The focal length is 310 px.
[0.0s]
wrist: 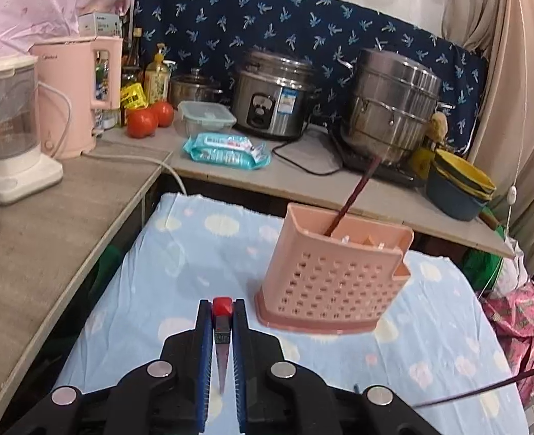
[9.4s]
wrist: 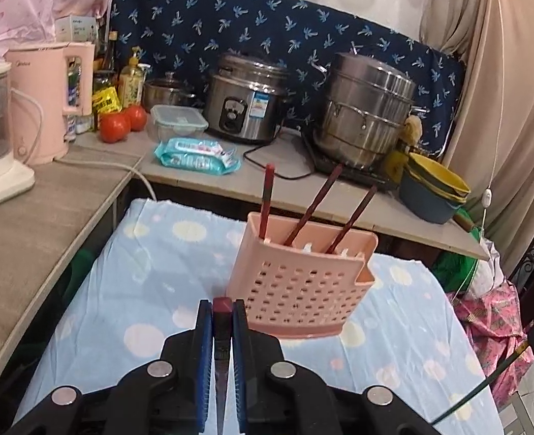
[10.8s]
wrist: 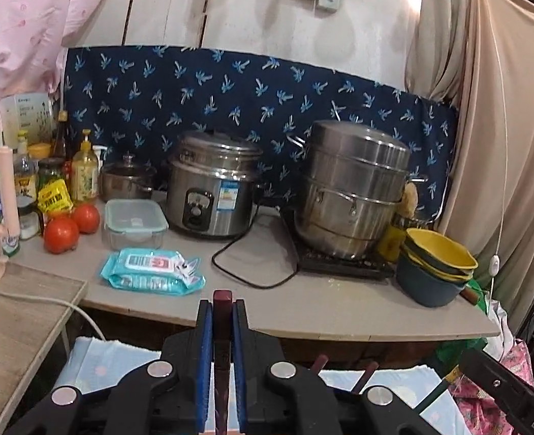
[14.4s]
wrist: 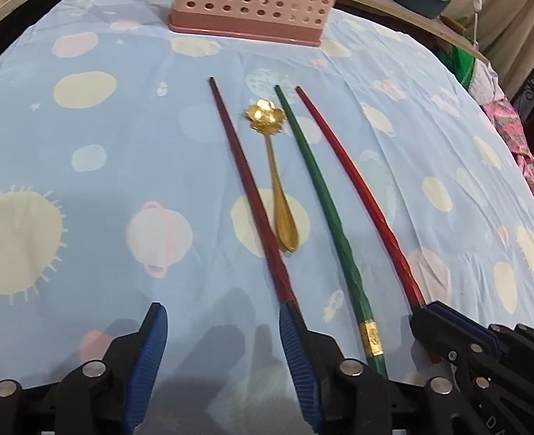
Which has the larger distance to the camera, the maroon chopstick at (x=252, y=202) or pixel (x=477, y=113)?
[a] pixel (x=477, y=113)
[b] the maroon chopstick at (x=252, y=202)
a

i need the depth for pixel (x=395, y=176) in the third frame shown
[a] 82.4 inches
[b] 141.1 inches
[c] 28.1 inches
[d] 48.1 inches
c

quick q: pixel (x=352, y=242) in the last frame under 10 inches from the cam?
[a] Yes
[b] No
a

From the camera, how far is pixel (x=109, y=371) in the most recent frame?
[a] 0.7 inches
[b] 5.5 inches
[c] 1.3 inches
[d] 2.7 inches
d

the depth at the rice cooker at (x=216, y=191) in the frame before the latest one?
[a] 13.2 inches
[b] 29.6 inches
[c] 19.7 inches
b

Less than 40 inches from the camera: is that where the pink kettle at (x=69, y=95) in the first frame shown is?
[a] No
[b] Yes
b

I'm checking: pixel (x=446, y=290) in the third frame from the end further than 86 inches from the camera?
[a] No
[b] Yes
a

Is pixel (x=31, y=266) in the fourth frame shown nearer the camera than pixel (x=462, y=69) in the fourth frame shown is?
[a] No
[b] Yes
b

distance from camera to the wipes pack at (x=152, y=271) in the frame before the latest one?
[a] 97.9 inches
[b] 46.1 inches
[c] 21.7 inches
c

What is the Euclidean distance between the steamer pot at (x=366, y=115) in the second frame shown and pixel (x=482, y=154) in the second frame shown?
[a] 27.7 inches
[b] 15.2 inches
a

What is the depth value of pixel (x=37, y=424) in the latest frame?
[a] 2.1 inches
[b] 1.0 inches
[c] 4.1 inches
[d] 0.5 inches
a

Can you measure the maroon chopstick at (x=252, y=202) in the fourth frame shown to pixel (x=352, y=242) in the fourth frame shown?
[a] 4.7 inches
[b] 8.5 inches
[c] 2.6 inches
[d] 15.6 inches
c

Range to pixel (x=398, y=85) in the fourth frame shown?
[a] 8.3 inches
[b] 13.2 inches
b

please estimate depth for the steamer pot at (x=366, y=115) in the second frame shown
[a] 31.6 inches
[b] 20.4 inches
a

